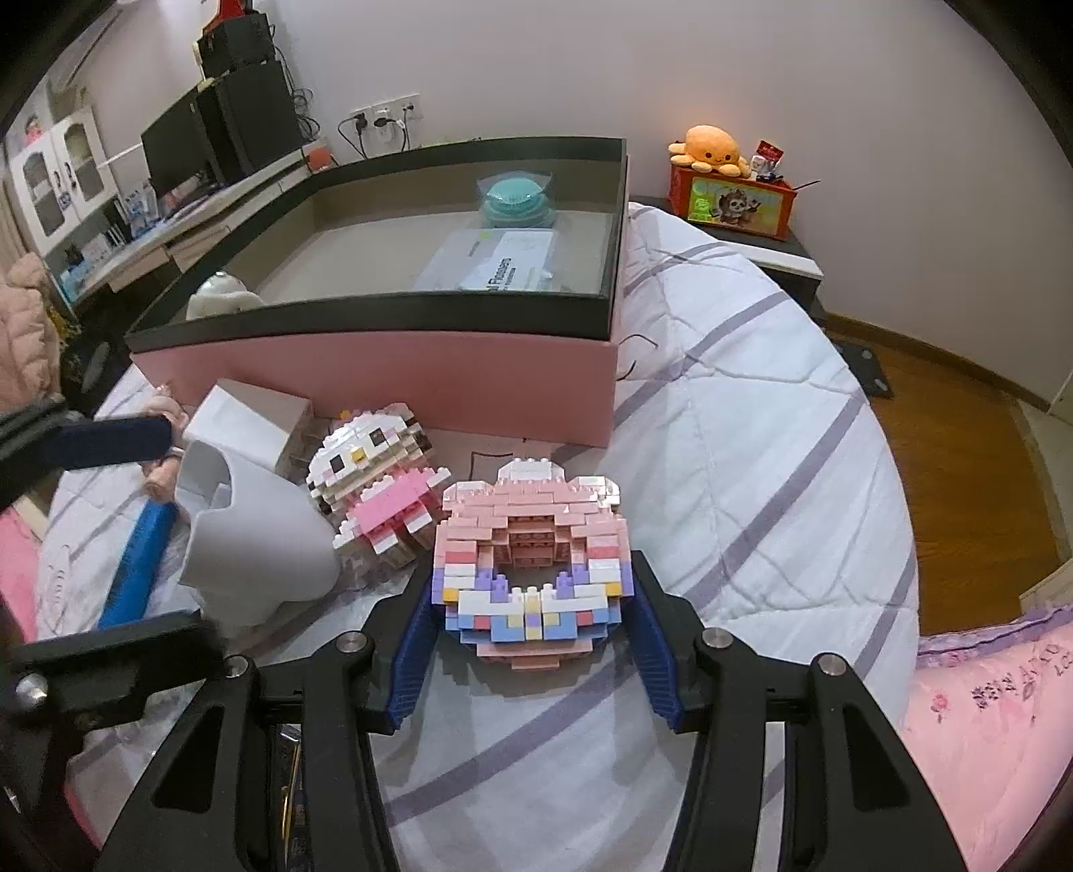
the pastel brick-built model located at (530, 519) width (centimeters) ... 4.9
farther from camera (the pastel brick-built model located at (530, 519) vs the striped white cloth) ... striped white cloth
